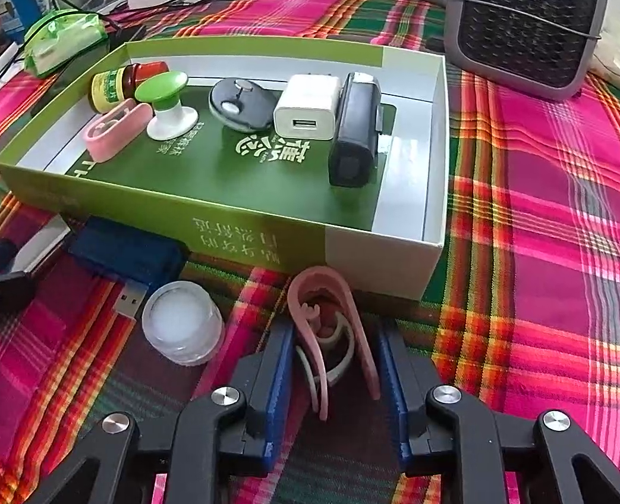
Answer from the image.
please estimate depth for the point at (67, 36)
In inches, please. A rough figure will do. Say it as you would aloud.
Eleven inches
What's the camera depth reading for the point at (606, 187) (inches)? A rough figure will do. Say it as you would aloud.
Seven inches
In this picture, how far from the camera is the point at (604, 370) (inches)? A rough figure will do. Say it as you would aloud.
Four inches
